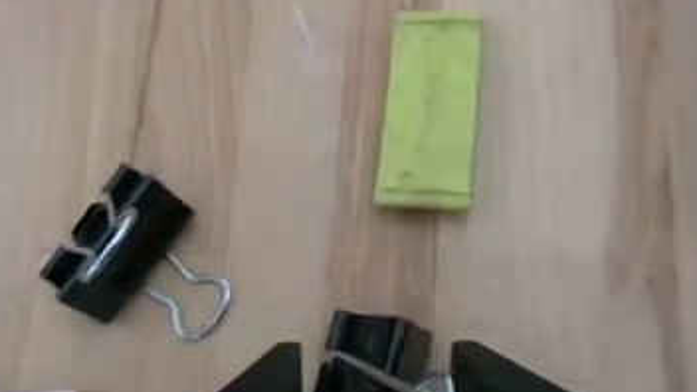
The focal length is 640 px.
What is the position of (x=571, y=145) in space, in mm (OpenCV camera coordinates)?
(46, -10, 138)

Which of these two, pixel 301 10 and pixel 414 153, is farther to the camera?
pixel 301 10

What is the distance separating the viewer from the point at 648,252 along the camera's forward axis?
129 millimetres

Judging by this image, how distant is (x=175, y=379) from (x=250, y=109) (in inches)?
2.50

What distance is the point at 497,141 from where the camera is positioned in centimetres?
14.1

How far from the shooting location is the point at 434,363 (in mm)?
127

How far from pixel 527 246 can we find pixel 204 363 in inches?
2.81

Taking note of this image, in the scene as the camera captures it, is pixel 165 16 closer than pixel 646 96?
No

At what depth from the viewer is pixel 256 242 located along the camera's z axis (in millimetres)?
140

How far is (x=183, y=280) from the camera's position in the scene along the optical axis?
0.456ft

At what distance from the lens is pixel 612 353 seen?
0.123 meters

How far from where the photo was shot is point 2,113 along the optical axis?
0.160m

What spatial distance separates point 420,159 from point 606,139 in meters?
0.039

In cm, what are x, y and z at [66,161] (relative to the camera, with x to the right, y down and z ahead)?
(-6.9, -0.8, 15.3)

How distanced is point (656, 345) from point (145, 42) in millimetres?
134

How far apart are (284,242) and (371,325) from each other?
1.11 inches

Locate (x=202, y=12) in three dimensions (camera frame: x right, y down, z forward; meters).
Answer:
(-0.036, -0.045, 0.162)

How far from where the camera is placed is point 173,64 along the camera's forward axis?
158mm

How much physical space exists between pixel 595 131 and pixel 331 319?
0.068 meters

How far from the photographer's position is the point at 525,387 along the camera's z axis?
8.3 cm
